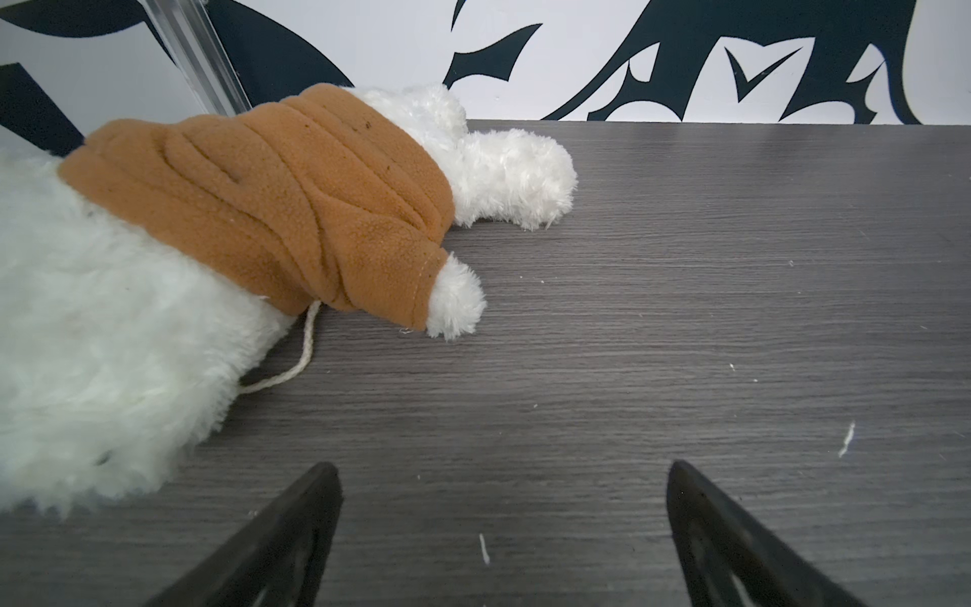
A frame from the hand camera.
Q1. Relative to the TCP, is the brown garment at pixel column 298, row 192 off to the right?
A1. No.

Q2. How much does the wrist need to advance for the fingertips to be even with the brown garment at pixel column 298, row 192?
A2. 93 mm.

